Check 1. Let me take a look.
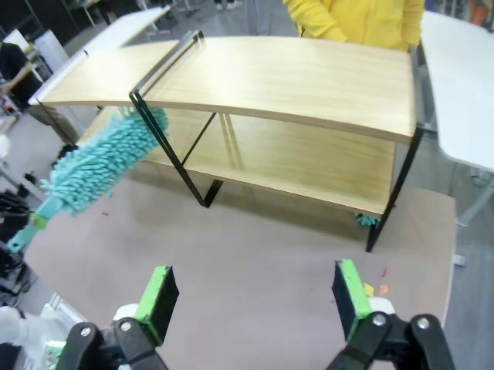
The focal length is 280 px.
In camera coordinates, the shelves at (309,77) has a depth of 358 mm.
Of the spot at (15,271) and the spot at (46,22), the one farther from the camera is the spot at (46,22).
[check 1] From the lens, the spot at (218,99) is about 370 mm away.
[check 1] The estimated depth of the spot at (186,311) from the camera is 555 mm.
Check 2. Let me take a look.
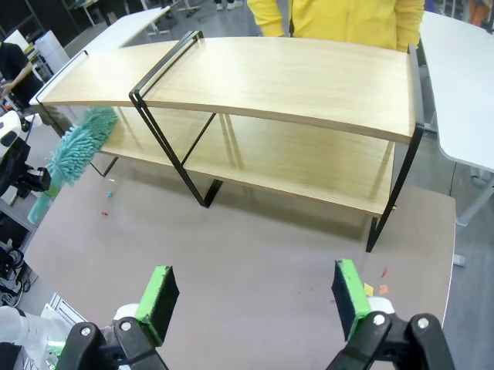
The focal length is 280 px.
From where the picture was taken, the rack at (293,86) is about 354 mm away.
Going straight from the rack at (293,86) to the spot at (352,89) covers 80 mm.
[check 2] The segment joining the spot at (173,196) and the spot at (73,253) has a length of 357 mm.
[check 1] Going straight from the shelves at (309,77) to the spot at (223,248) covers 413 mm.
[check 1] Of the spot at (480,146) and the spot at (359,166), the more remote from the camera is the spot at (480,146).
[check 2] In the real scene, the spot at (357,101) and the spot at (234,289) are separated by 434 mm, point to point.
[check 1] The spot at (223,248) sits 620 mm from the camera.
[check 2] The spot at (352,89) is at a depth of 329 mm.
